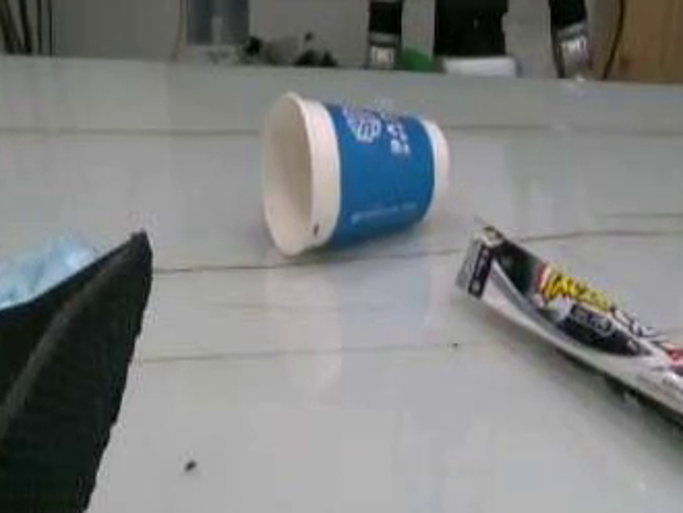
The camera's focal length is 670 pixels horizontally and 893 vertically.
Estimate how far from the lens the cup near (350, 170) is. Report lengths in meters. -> 0.437
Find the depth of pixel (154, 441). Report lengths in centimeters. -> 31.3
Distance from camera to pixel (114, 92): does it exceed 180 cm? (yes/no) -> No
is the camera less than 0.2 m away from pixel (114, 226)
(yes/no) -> No
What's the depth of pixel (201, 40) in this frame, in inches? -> 83.1
